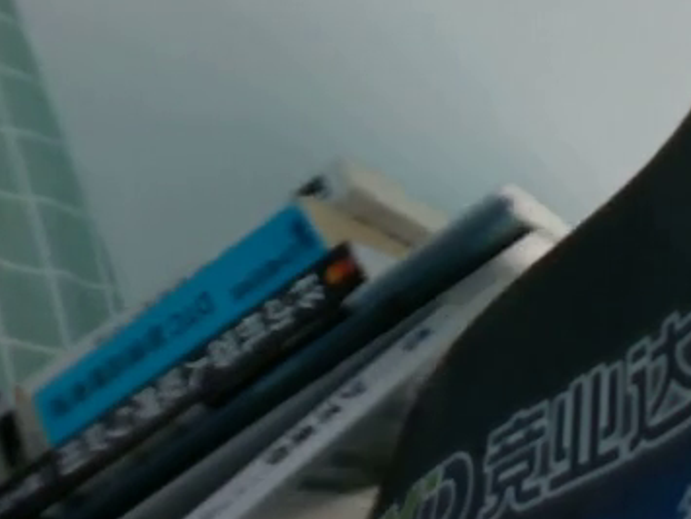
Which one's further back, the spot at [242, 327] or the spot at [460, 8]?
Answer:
The spot at [460, 8], it's more distant.
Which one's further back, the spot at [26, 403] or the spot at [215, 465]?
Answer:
The spot at [26, 403], it's more distant.
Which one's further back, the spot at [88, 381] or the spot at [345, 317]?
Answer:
The spot at [88, 381], it's more distant.
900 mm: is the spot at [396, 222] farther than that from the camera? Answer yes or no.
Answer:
No.
